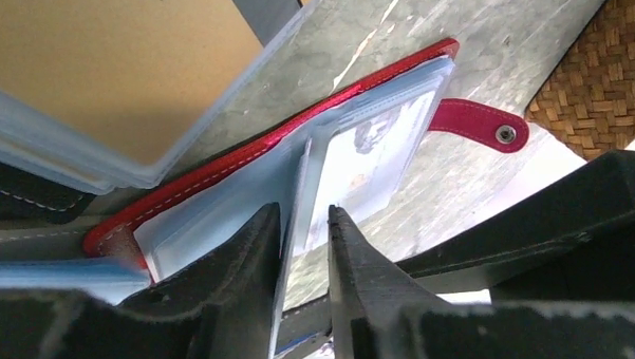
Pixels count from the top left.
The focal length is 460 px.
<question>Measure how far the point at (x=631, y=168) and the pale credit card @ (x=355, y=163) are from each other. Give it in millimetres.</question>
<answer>92</answer>
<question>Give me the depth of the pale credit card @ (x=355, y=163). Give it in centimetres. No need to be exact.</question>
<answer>18</answer>
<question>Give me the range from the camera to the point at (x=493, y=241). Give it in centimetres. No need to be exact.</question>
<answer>17</answer>
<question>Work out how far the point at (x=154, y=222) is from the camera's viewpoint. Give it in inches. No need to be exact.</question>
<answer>5</answer>
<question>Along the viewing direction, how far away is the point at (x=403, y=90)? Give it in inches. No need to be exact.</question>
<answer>7</answer>
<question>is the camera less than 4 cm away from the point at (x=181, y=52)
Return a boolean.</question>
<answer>false</answer>
